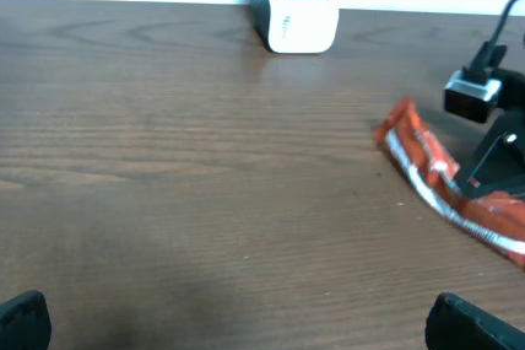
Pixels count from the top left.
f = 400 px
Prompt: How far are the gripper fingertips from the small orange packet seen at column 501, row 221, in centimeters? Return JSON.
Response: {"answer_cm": 28.6}

